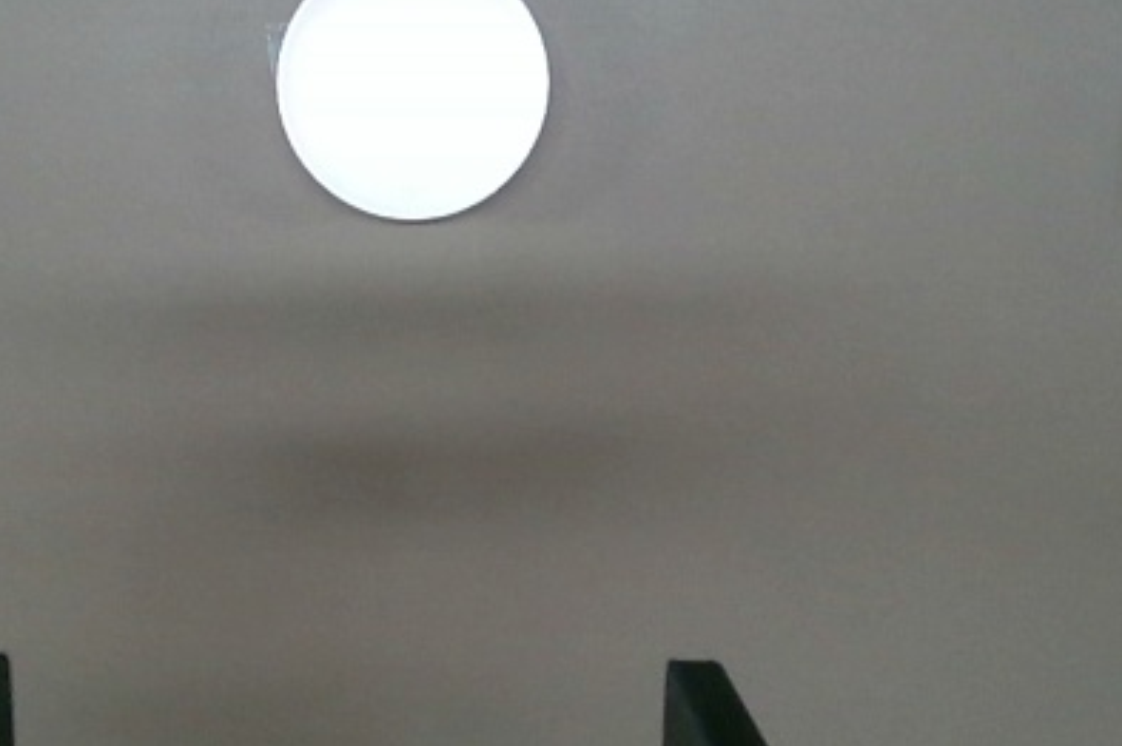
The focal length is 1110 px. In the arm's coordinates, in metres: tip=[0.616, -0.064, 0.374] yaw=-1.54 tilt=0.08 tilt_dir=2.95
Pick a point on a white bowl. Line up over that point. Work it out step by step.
White bowl: at (411, 83)
Spot straight below the gripper: (406, 259)
Gap right in the picture ≈ 0.005 m
Gap up in the picture ≈ 0.085 m
Picture right, in the arm's axes = (cos(yaw), sin(yaw)) = (cos(-1.54), sin(-1.54)) = (0.031, -1.000)
Picture up, in the arm's axes = (-sin(yaw), cos(yaw)) = (1.000, 0.031)
Move = gap right × picture right + gap up × picture up = 0.005 × (0.031, -1.000) + 0.085 × (1.000, 0.031) = (0.085, -0.002) m
Target = tip + move = (0.616, -0.064) + (0.085, -0.002) = (0.701, -0.066) m
Length of the move = √(0.085² + (-0.002)²) = 0.085 m
Lined up before moving (within 0.02 m)? 0.085 ≥ 0.02, so no
